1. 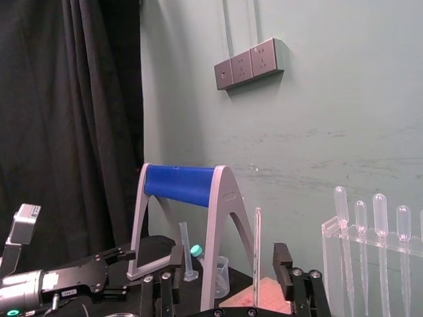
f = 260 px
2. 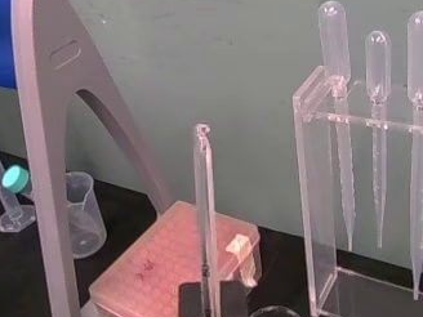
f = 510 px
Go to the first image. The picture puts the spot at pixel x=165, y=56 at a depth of 1236 mm.
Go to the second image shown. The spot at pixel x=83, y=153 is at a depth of 1087 mm.
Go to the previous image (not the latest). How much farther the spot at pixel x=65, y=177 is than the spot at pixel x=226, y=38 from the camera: 243 mm.
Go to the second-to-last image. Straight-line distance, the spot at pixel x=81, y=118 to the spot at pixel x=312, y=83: 884 mm.
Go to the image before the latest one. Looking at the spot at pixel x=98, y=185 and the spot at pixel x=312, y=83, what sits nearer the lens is the spot at pixel x=312, y=83.
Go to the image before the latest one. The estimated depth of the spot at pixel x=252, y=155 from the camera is 892 mm.
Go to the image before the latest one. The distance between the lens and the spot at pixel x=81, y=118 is 1058 mm.
